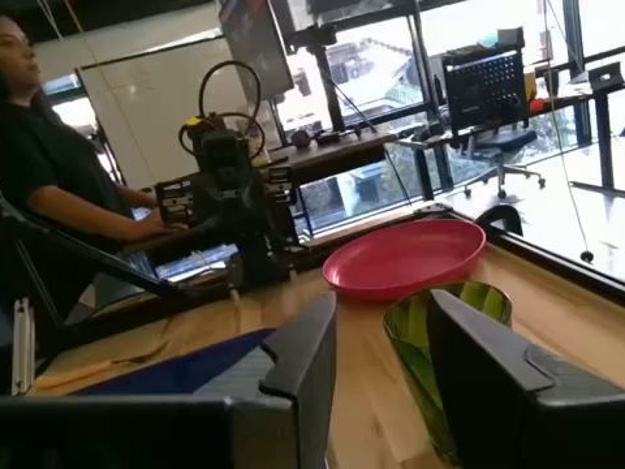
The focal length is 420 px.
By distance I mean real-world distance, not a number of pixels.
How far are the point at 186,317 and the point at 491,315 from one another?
562 mm

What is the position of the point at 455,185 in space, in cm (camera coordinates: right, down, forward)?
(122.3, -41.8, 353.8)

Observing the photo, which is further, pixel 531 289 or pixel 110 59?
pixel 110 59

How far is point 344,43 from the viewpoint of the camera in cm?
329.9

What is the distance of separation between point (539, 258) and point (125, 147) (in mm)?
3228

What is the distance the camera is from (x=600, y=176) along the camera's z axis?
124.26 inches

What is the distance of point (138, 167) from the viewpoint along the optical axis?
10.713ft

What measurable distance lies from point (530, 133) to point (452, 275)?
11.342 feet

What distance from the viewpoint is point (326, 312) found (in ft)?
0.296

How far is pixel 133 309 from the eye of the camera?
2.549 ft

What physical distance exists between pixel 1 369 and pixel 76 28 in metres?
3.041

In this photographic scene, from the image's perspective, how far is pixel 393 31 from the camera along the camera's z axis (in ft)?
10.840

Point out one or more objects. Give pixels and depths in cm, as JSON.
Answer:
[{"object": "table", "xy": [358, 345], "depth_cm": 49.6}]

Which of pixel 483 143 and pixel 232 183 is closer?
pixel 232 183

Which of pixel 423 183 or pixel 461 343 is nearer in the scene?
pixel 461 343

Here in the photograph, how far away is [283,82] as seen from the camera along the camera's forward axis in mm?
1175

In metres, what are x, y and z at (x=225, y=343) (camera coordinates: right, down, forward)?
(-0.110, 0.139, 0.552)

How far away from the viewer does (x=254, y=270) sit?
761mm
